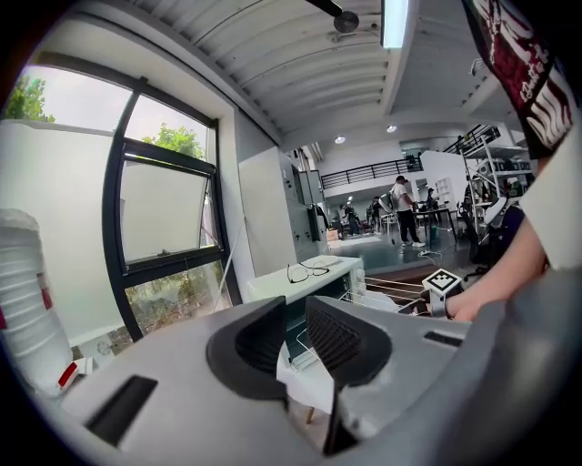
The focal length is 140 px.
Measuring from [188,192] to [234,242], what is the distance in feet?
2.101

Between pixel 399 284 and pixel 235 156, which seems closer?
pixel 235 156

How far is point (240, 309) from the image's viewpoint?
0.073m

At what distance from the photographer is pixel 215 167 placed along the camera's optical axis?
1.215 m

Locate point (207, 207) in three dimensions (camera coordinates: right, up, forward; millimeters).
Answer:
(-860, 216, 1242)

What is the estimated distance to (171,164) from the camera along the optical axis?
821 mm

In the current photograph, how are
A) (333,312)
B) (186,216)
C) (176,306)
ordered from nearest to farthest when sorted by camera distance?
(333,312)
(176,306)
(186,216)

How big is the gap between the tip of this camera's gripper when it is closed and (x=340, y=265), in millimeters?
433

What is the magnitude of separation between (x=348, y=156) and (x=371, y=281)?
5887 mm

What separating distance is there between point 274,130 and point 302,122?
507mm

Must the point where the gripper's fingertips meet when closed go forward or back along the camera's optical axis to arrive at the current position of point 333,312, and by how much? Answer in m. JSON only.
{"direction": "back", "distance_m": 0.040}

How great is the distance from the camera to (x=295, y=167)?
4.728 feet

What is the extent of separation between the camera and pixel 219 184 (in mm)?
1232

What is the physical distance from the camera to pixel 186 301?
89.1 centimetres

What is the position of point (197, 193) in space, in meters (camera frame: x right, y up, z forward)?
(-0.936, 0.354, 1.164)

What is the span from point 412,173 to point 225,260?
7474 millimetres

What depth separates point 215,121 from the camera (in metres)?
1.212

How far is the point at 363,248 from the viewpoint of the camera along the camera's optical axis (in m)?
3.401

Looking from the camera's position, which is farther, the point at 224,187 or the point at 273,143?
the point at 273,143

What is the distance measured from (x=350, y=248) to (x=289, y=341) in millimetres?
3621

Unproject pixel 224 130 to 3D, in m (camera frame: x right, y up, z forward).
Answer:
(-0.751, 1.074, 1.207)

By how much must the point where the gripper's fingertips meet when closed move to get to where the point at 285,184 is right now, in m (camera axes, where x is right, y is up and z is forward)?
(-0.067, 0.414, 0.950)

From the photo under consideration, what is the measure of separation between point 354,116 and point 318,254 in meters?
2.234

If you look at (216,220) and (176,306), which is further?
(216,220)

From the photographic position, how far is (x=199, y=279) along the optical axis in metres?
1.052

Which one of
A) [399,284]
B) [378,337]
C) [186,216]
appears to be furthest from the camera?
[399,284]

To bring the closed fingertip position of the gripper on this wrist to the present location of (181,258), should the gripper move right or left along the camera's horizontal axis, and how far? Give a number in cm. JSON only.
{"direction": "left", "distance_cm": 82.0}
